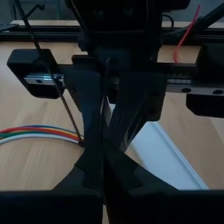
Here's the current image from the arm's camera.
depth of the spot at pixel (185,150): 0.279 m
camera depth of the spot at pixel (119,57): 0.152 m
distance camera to the spot at pixel (207,32): 0.547 m
the spot at pixel (50,171) vs the spot at pixel (4,61) farther: the spot at pixel (4,61)
the spot at pixel (77,111) camera distance: 0.325 m
Distance (the spot at pixel (4,61), the spot at pixel (185,150)): 0.416 m
the spot at pixel (51,113) camera distance: 0.317 m
